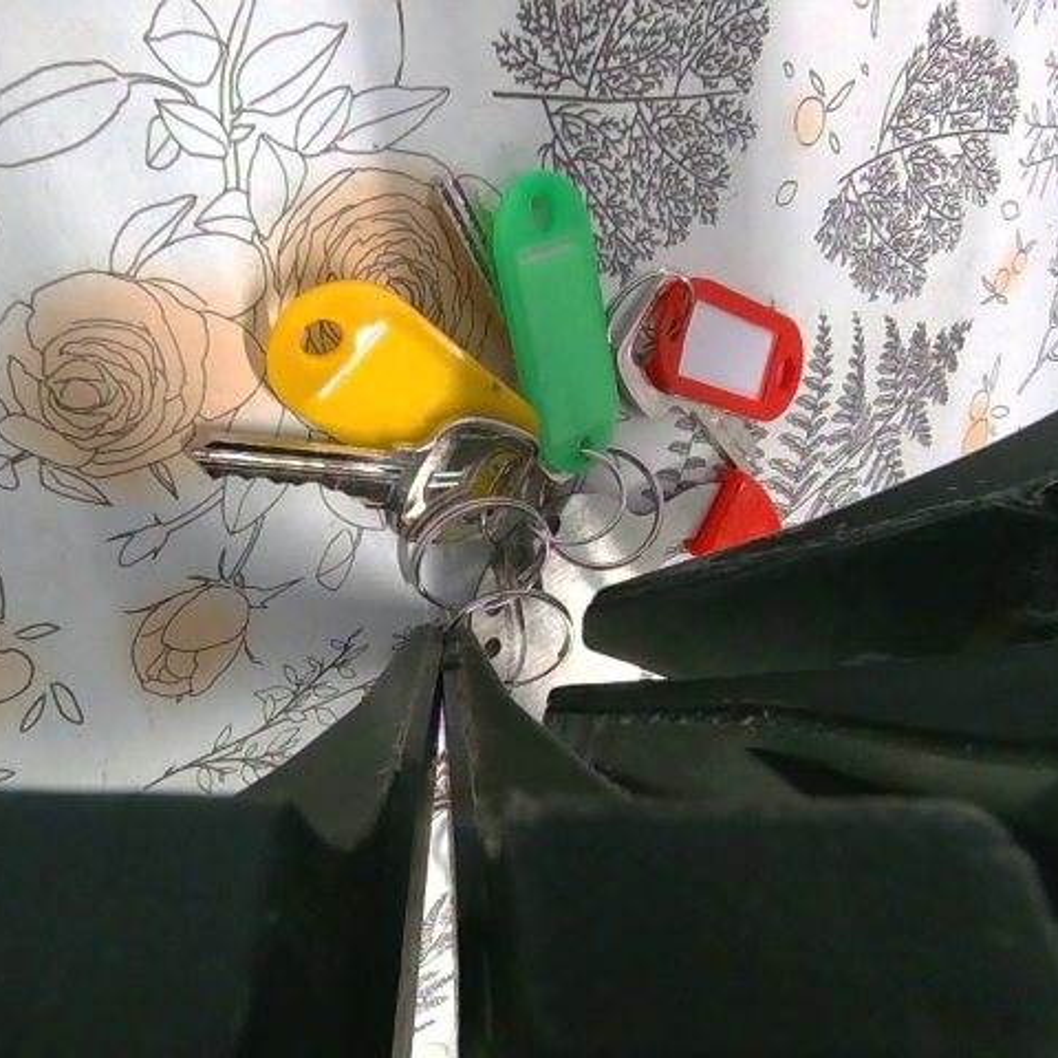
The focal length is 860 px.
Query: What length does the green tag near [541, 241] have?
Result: 0.05 m
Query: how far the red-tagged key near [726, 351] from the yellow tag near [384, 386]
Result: 0.08 m
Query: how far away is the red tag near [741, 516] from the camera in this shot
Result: 0.18 m
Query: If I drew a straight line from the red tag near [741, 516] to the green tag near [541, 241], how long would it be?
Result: 0.08 m
